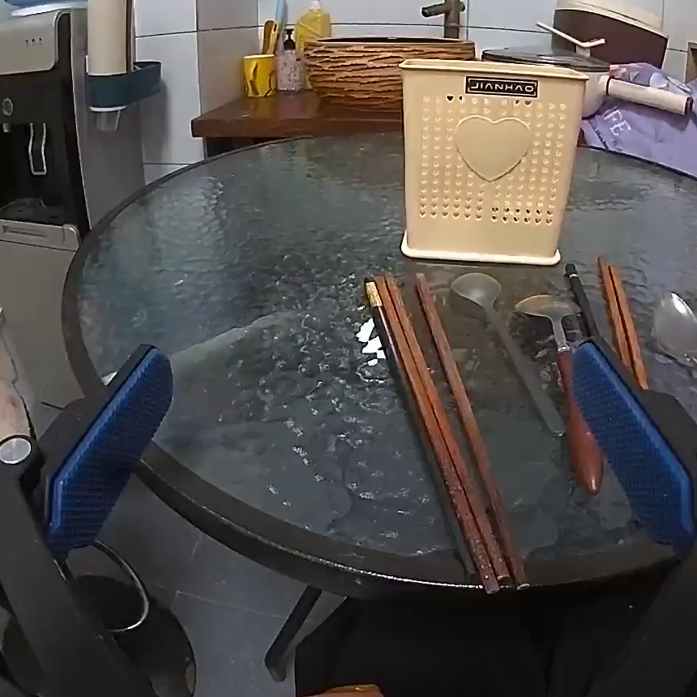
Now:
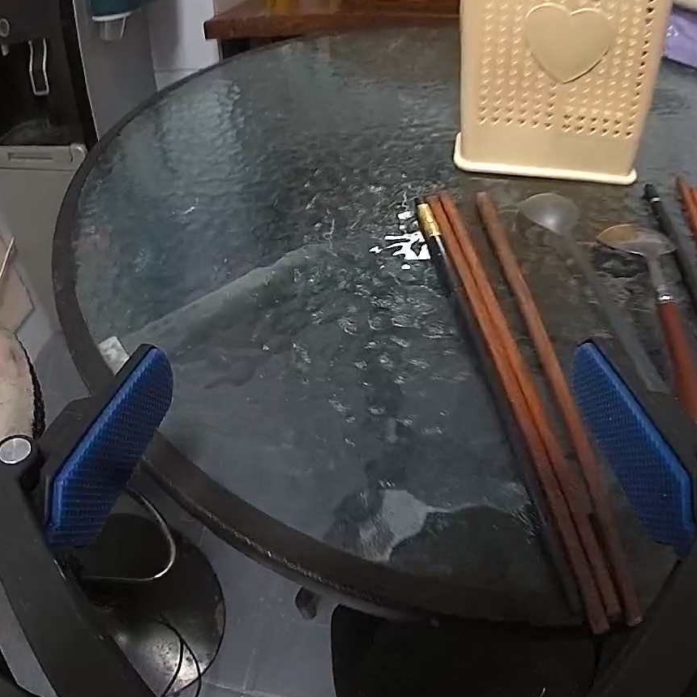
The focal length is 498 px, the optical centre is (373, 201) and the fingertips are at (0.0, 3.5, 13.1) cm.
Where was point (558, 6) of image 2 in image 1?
[483, 116]
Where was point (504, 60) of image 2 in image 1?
[439, 164]
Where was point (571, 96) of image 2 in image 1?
[497, 191]
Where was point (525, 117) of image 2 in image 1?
[459, 211]
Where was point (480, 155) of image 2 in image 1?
[422, 244]
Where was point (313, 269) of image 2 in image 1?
[278, 330]
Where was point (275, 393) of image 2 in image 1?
[243, 416]
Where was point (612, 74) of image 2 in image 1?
[531, 172]
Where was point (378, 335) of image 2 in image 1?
[326, 377]
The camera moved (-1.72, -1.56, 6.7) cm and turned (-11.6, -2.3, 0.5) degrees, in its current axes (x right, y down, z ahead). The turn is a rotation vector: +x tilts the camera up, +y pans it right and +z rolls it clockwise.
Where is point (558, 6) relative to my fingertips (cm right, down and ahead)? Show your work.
Match in image 1: (483, 116)
Lens distortion: too large to triangulate
Depth ≈ 26.9 cm
Right of the camera ≈ 11.2 cm
Down from the camera ≈ -11.8 cm
From the fingertips = (right, down, depth) − fingertips = (11.2, -11.8, 26.9) − (0.0, 3.5, 13.1) = (11.2, -15.3, 13.8) cm
Would the fingertips close on that exact spot? no
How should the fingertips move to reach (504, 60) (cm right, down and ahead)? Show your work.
Match in image 1: (439, 164)
Lens distortion: too large to triangulate
Depth ≈ 29.8 cm
Right of the camera ≈ 8.3 cm
Down from the camera ≈ -8.9 cm
From the fingertips = (right, down, depth) − fingertips = (8.3, -8.9, 29.8) − (0.0, 3.5, 13.1) = (8.3, -12.4, 16.7) cm
Would the fingertips close on that exact spot? no
